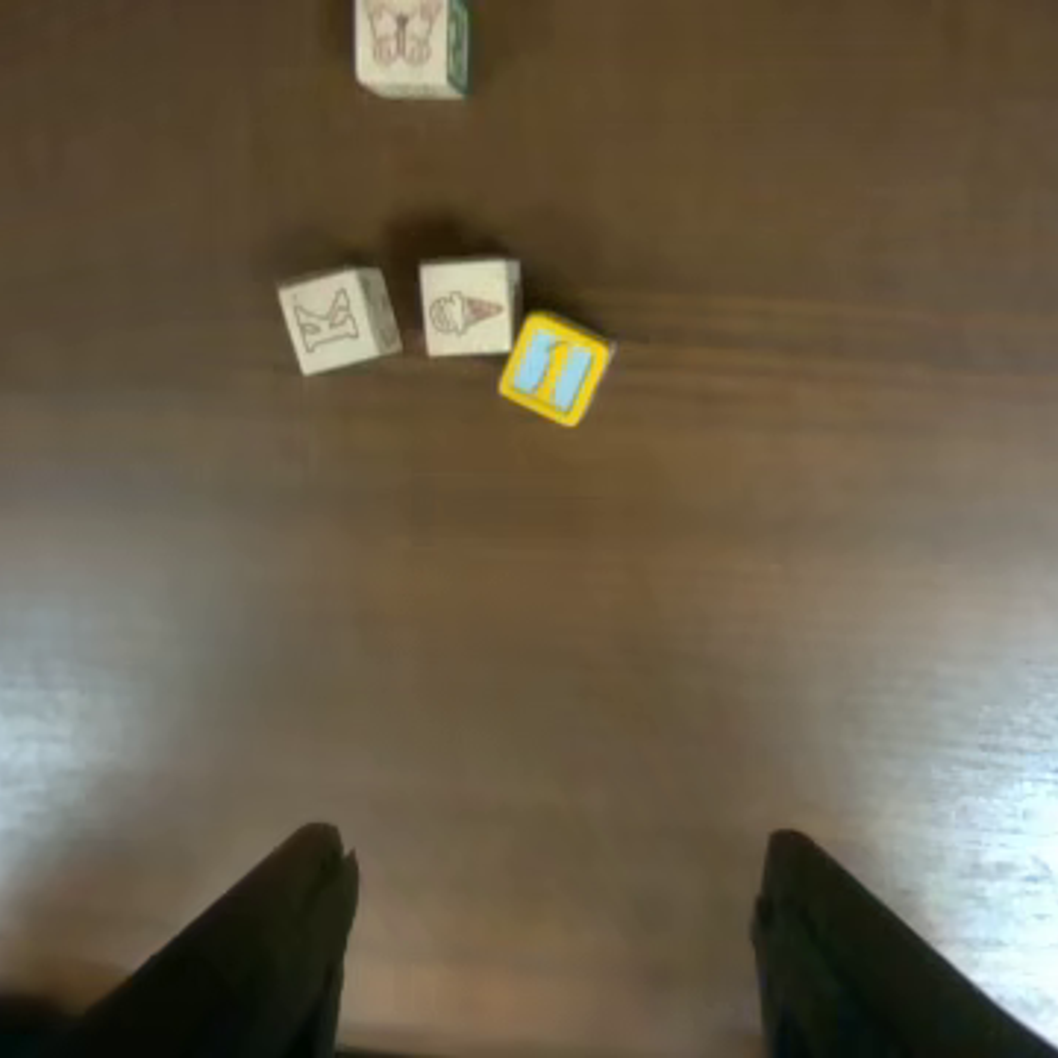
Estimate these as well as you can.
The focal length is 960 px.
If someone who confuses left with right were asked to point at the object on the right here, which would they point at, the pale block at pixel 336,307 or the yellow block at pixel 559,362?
the pale block
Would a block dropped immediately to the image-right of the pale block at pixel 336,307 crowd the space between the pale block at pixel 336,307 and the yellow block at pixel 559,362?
yes
